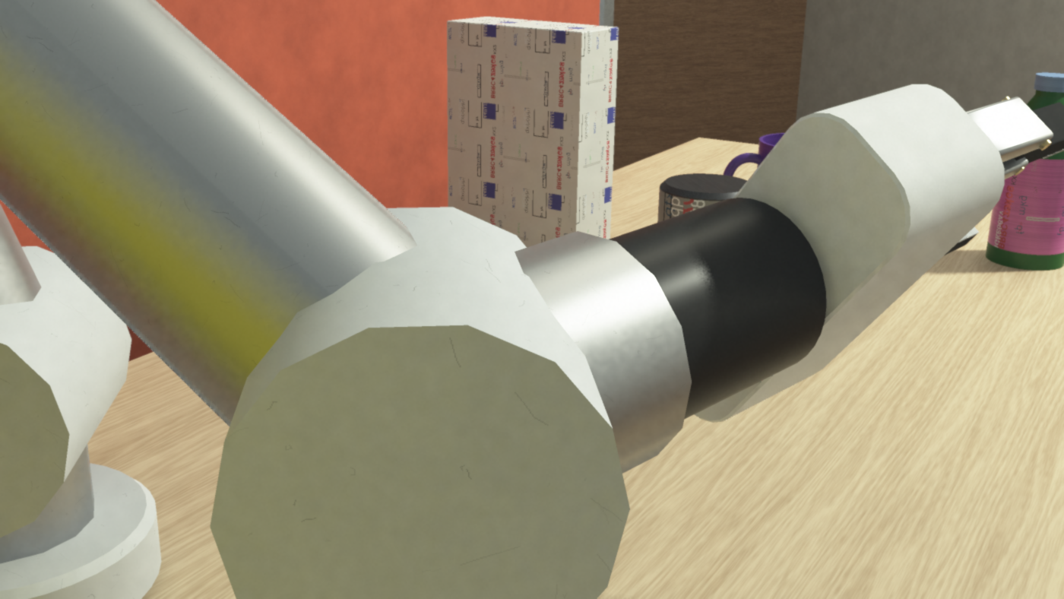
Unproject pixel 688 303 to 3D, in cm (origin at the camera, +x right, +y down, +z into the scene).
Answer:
(4.7, 0.1, 34.5)

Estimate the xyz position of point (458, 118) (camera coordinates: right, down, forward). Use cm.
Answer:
(-6.4, -15.8, 99.9)

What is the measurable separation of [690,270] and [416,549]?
5.10 inches

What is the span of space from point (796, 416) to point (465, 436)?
506 mm

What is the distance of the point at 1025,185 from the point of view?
1.026 m

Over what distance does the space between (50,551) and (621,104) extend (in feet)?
13.206

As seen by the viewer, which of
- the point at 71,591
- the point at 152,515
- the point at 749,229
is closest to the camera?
the point at 749,229

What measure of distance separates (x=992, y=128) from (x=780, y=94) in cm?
442.2

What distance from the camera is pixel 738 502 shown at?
0.625 m

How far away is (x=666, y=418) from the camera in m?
0.335

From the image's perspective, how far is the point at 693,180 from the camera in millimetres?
877

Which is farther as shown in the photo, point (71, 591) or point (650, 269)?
point (71, 591)

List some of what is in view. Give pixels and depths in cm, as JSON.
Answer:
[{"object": "bottle", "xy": [1032, 202], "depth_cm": 102.7}]

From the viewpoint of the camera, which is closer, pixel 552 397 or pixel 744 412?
pixel 552 397

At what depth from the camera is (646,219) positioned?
1195mm

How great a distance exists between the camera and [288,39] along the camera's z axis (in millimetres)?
1127

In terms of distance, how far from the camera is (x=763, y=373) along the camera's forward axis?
0.379 meters

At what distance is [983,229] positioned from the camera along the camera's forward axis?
3.871ft
